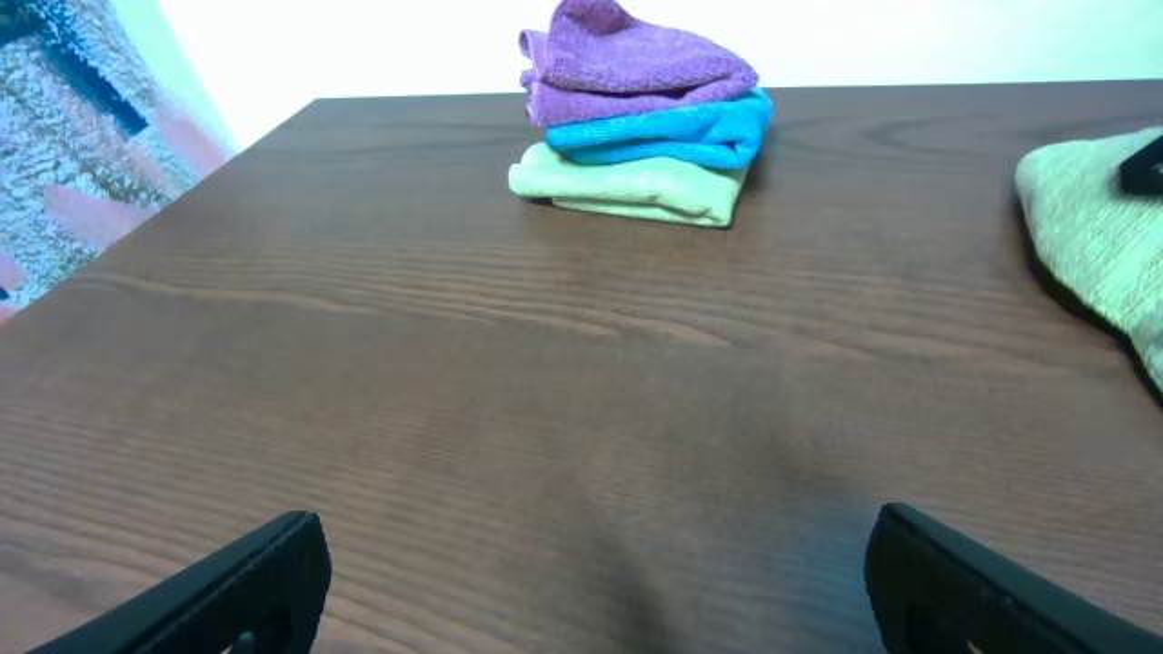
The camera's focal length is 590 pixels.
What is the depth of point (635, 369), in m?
0.312
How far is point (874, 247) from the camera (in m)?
0.360
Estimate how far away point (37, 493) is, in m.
0.301
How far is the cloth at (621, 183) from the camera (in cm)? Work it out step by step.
Real span ≈ 16.1 cm
Opposite edges: (509, 169), (734, 199)
Apparent span = √((734 − 509)² + (199 − 169)²) = 227 px
Distance = focal length × real span / apparent span = 590 × 16.1 / 227 = 41.8 cm
